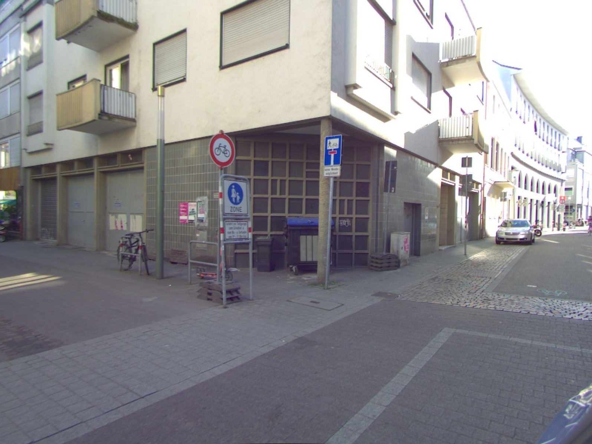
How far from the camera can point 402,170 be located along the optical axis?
38.9ft

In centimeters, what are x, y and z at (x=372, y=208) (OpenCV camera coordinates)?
(224, -40, 1087)

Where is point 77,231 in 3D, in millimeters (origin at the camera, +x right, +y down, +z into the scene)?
(-9892, 388, 16350)

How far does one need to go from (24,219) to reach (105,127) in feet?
32.2

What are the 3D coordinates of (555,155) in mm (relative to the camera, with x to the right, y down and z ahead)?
(40565, -10073, 58451)

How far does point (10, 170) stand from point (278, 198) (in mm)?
17728

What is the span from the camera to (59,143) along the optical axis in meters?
16.1

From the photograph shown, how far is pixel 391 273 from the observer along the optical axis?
984 centimetres

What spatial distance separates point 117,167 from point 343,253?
29.3ft

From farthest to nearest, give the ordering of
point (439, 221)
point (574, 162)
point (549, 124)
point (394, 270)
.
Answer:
point (574, 162)
point (549, 124)
point (439, 221)
point (394, 270)

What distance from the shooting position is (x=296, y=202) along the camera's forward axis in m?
10.6

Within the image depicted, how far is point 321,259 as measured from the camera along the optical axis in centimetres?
826

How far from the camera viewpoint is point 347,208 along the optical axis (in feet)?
35.3

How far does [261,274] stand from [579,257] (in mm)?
11597

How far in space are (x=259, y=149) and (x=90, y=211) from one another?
954cm

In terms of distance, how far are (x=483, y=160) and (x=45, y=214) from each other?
992 inches

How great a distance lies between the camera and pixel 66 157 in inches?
619

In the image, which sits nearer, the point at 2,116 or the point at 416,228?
the point at 416,228

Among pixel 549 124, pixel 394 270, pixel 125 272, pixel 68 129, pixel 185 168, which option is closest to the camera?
pixel 125 272

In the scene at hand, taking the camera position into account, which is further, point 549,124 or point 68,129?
point 549,124

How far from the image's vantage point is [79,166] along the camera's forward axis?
15.5 m

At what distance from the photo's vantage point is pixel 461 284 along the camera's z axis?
841 cm

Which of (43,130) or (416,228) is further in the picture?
(43,130)
